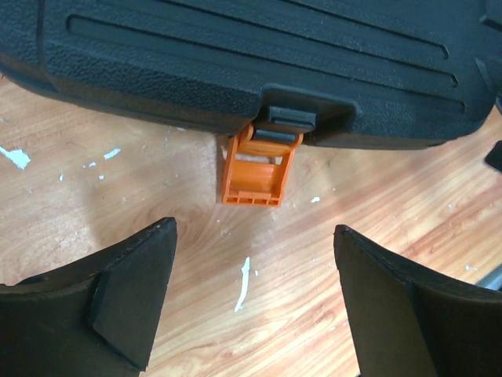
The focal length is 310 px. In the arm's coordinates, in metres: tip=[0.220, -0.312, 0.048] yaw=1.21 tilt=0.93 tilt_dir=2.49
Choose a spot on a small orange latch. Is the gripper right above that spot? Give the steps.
Small orange latch: at (255, 169)
Going straight down, the gripper lands at: (233, 221)
Offset right in the image ≈ 0.010 m
Offset up in the image ≈ 0.031 m
Image right, in the arm's axes = (cos(yaw), sin(yaw)) = (cos(1.21), sin(1.21)) = (0.353, 0.936)
Image up, in the arm's axes = (-sin(yaw), cos(yaw)) = (-0.936, 0.353)
Move = offset right * image right + offset up * image up = 0.010 * (0.353, 0.936) + 0.031 * (-0.936, 0.353) = (-0.025, 0.020) m
Goal = tip + move = (0.220, -0.312) + (-0.025, 0.020) = (0.195, -0.292) m
Length of the move = sqrt((-0.025)^2 + 0.020^2) = 0.032 m
Lined up (within 0.02 m)? 0.032 >= 0.02, so no
